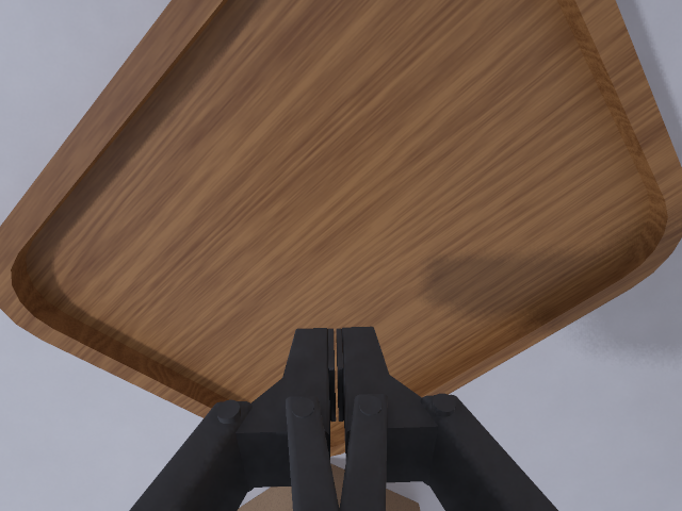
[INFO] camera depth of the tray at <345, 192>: 5.0 inches.
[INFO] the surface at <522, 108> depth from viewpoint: 4.6 inches.
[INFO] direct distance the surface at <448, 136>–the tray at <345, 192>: 1.4 inches.
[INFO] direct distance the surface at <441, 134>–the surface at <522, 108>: 1.0 inches.
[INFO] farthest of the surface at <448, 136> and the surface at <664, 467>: The surface at <664, 467>.
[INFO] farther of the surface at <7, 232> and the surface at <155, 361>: The surface at <155, 361>.
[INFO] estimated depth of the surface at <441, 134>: 4.7 inches.
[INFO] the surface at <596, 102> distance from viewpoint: 4.6 inches.
